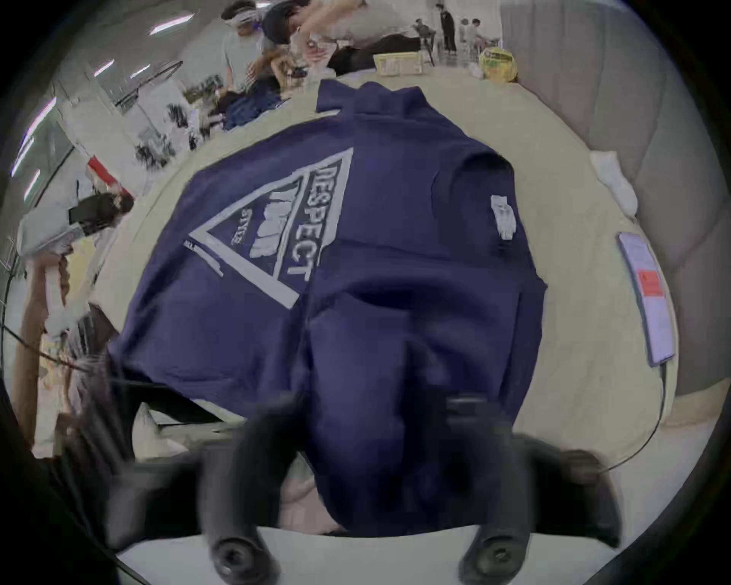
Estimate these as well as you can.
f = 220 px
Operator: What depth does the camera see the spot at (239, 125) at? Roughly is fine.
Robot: roughly 48 centimeters
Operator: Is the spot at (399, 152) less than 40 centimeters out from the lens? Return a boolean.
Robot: true
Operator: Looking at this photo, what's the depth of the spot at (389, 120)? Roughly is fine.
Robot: roughly 24 centimeters
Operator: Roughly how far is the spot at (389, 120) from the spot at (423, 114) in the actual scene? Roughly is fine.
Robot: roughly 5 centimeters
